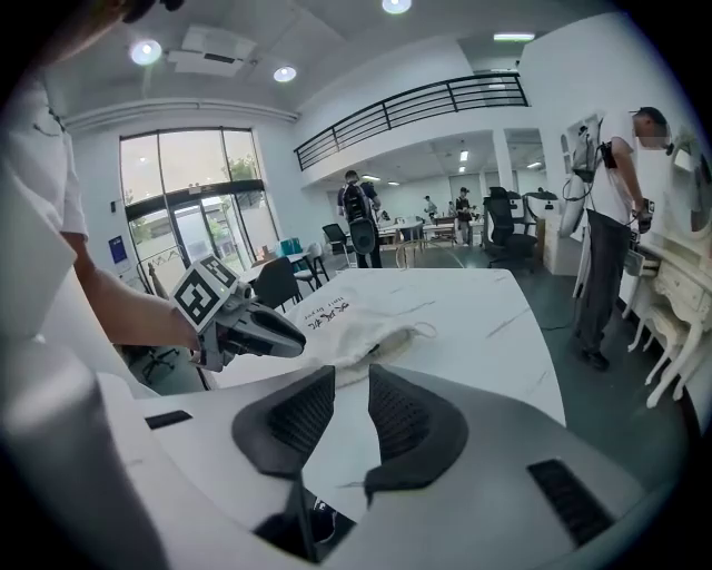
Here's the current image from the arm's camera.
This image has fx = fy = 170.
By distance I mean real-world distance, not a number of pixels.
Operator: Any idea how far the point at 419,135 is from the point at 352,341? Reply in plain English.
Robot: roughly 435 cm
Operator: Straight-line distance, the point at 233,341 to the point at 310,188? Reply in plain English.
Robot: It comes to 616 cm.
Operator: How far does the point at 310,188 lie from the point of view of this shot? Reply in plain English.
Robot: Close to 526 cm.
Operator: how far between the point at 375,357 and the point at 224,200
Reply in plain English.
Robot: It's about 511 cm.
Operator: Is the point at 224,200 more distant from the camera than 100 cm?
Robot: Yes
